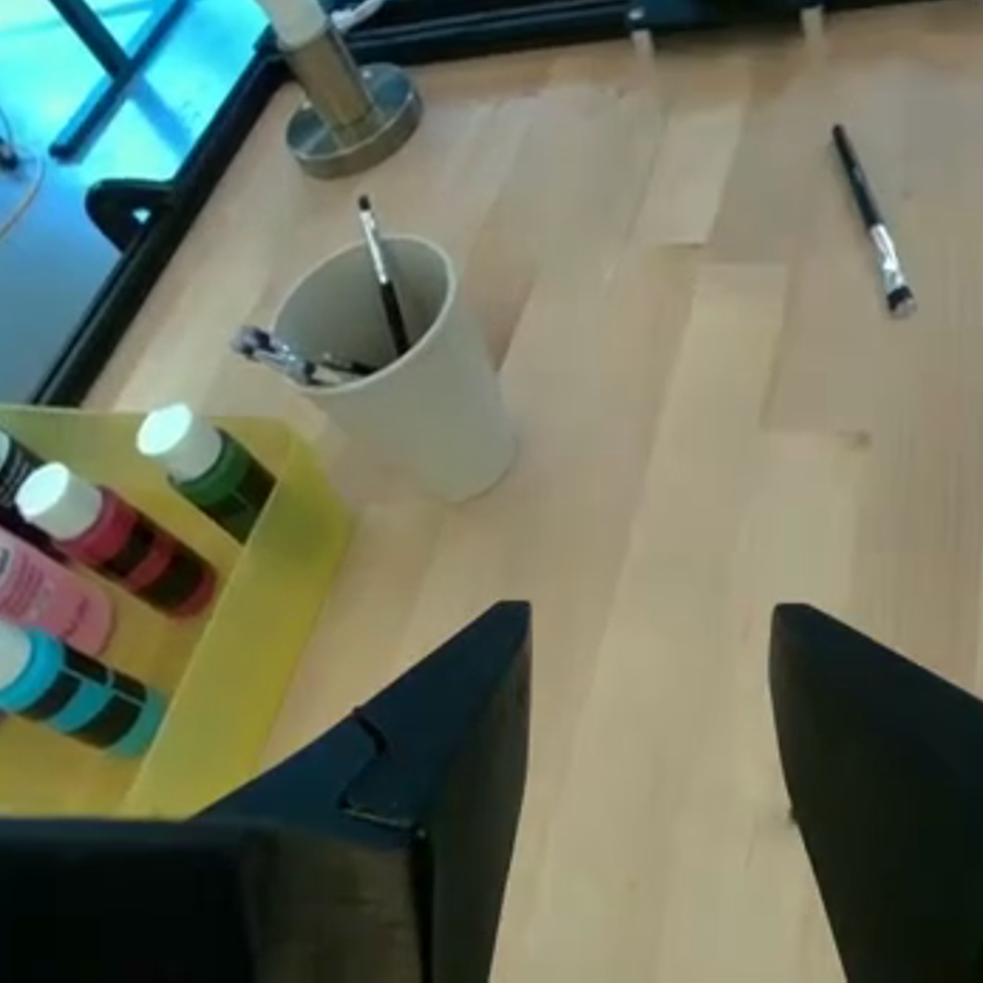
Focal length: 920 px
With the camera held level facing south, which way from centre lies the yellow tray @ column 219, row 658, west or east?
east

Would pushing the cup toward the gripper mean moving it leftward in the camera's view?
no

